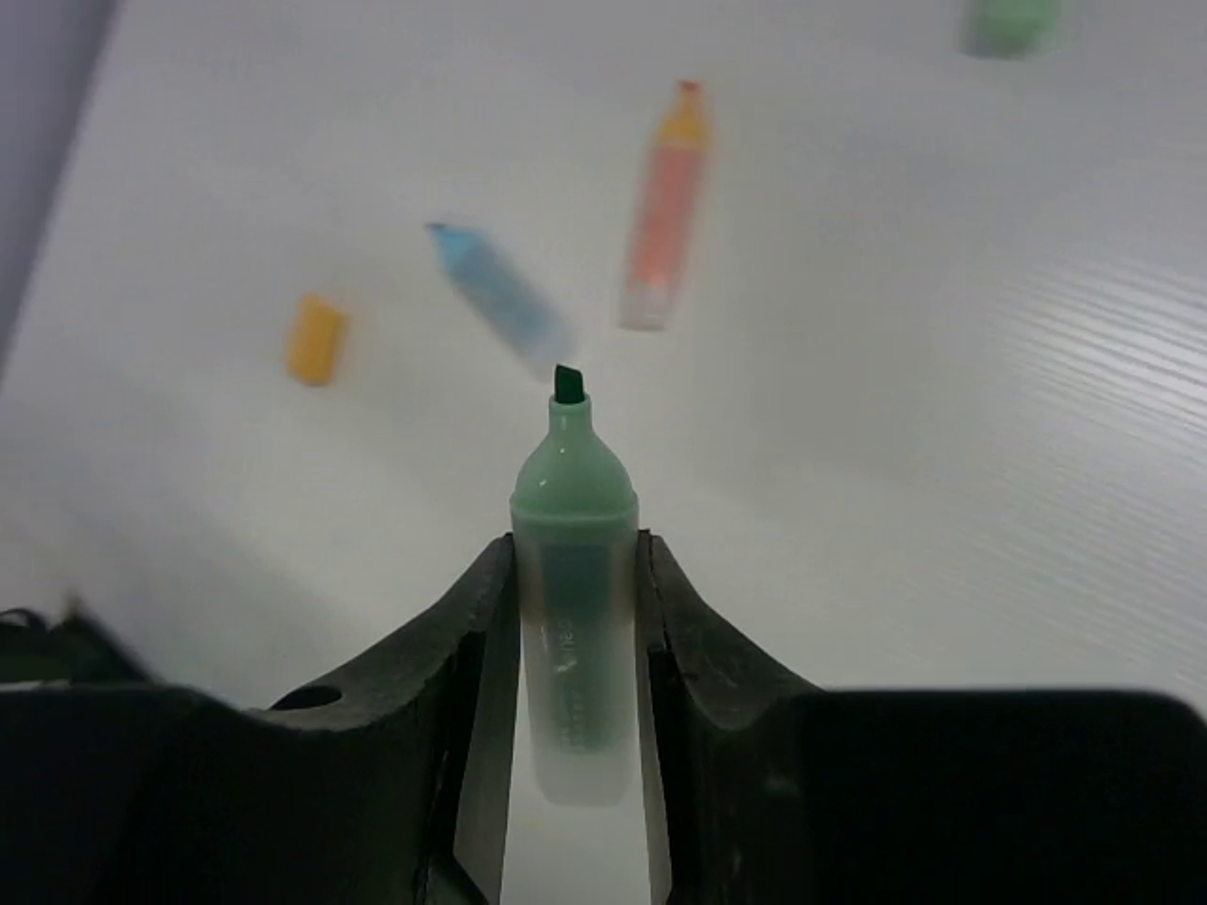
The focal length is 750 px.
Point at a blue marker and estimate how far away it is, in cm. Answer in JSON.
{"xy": [513, 306], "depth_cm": 33.6}
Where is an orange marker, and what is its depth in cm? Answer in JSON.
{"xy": [681, 142], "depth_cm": 30.9}
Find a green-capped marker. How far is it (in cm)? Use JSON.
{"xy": [572, 500], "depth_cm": 13.4}
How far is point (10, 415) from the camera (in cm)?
48.5
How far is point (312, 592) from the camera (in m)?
0.378
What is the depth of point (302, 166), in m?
0.391
